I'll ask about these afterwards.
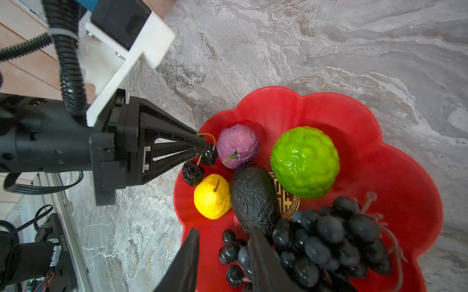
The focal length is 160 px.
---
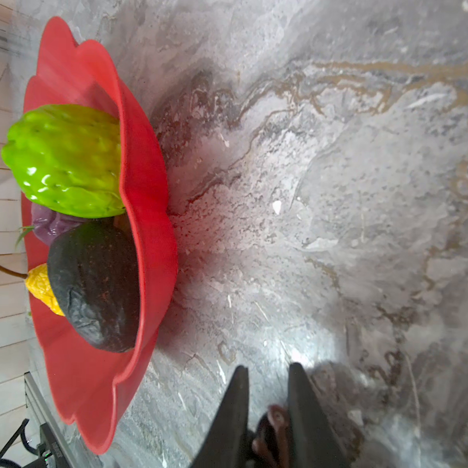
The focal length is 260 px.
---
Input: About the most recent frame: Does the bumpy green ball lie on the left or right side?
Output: left
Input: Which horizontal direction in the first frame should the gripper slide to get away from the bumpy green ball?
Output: left
